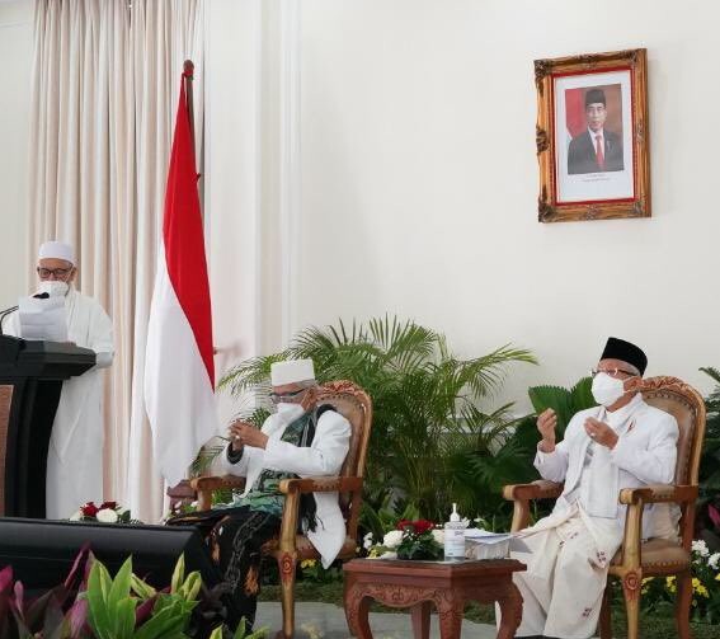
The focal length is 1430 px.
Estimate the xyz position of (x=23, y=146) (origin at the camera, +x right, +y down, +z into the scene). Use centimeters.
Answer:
(-224, -115, 950)

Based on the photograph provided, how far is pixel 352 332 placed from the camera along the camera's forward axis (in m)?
8.13

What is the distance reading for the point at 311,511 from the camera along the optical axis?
6186mm

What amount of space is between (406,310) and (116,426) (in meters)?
2.11

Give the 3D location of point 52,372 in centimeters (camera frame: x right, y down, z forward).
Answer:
(-134, 23, 623)

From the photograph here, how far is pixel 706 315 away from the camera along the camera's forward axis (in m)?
7.18

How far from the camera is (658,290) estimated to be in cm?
731

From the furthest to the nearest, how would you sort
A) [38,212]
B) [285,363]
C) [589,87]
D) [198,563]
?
[38,212], [589,87], [285,363], [198,563]

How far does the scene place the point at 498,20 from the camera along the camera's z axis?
7862mm

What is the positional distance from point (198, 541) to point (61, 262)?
5.01m

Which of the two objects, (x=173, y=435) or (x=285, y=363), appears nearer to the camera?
(x=285, y=363)

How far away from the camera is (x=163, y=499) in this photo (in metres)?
8.57

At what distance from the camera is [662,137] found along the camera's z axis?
7334 millimetres

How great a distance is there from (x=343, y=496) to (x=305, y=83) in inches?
119

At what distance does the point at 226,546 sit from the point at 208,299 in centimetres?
267

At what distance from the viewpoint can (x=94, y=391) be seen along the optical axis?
265 inches

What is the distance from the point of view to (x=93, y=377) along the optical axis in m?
6.75

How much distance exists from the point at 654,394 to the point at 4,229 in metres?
5.14

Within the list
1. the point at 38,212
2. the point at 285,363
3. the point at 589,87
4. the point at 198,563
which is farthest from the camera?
the point at 38,212

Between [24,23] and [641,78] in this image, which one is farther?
[24,23]

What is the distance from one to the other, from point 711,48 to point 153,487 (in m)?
4.06

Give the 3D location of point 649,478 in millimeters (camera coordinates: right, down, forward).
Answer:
(1119, 614, 5544)
